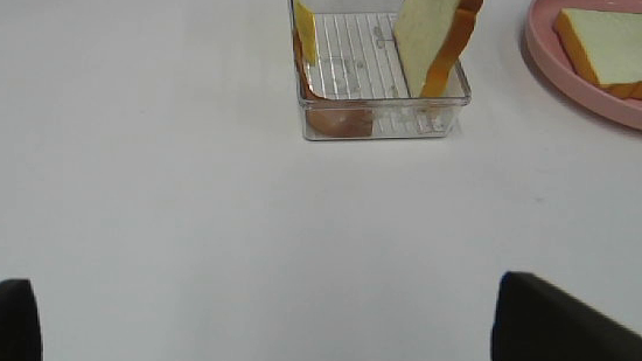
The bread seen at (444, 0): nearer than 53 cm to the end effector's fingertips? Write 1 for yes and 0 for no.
1

